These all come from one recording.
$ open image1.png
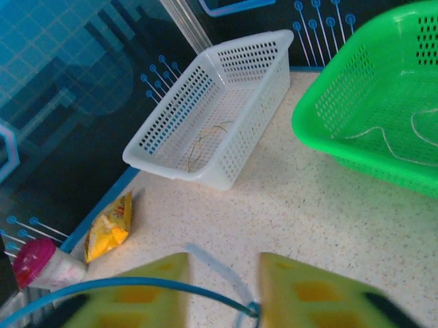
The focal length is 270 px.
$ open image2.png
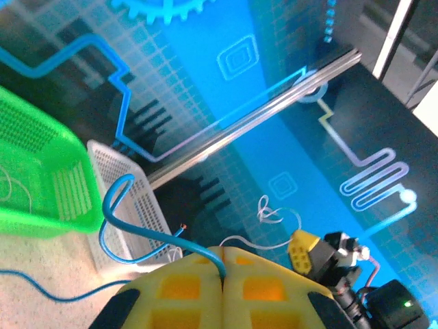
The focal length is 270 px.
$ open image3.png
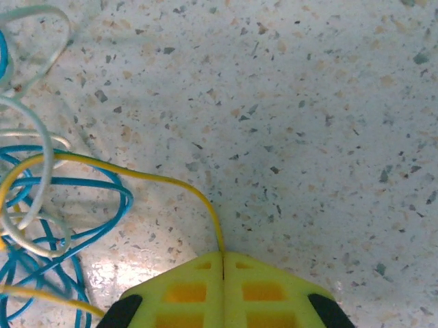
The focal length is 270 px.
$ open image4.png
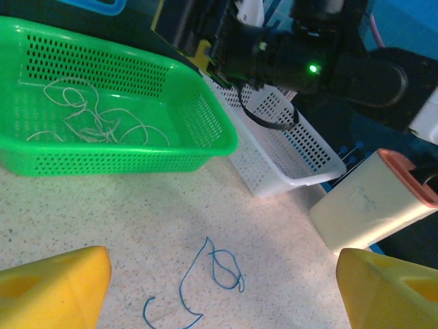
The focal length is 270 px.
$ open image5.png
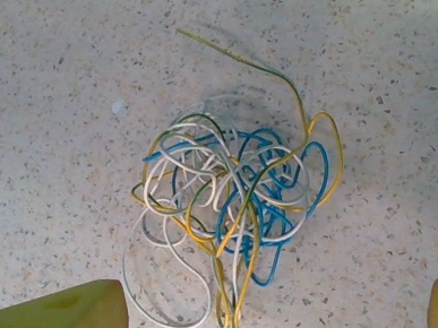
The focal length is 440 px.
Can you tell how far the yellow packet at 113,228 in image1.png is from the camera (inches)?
That's 20.6 in.

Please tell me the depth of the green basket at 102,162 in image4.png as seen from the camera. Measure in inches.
Maybe 14.1 in.

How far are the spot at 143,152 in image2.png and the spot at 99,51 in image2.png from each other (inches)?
Straight line: 15.0 in.

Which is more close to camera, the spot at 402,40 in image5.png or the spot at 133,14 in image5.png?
The spot at 402,40 in image5.png is closer to the camera.

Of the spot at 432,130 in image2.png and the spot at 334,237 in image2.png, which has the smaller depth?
The spot at 334,237 in image2.png.

